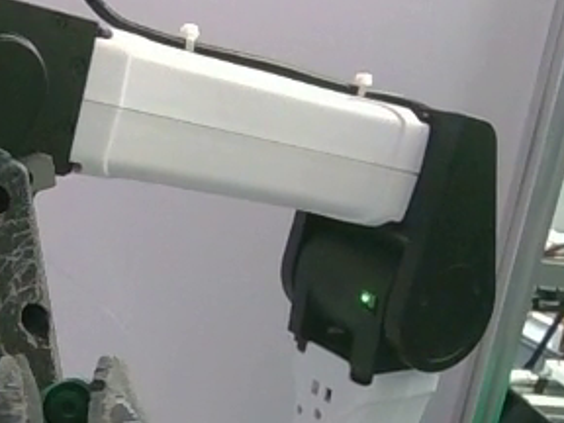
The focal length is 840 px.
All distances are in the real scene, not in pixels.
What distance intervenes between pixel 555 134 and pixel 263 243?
27.2 centimetres

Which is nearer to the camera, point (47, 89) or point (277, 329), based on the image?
point (47, 89)

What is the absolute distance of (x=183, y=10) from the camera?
723mm

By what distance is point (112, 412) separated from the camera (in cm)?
11.2

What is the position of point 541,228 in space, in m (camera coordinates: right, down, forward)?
(0.226, 0.018, 0.839)

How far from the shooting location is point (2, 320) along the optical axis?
199mm

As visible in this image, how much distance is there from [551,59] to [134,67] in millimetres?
593

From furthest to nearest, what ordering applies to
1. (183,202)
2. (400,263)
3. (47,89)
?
1. (183,202)
2. (400,263)
3. (47,89)

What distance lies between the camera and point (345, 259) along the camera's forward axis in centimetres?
44.5

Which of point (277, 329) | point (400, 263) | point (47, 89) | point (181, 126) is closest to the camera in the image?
point (47, 89)

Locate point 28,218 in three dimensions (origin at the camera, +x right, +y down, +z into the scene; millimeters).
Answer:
(-64, 1, 208)

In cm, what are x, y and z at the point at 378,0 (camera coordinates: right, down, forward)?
(7.6, -17.9, 77.6)

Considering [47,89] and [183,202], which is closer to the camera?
[47,89]

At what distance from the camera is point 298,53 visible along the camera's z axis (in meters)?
0.763

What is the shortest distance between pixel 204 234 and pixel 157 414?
0.182m

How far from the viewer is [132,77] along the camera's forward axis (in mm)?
313

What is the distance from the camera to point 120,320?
30.16 inches

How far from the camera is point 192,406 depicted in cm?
80.6

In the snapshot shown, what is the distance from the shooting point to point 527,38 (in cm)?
82.7

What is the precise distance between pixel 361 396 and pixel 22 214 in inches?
10.90

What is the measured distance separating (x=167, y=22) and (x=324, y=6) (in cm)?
13.6

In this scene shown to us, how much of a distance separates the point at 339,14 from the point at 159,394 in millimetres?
379
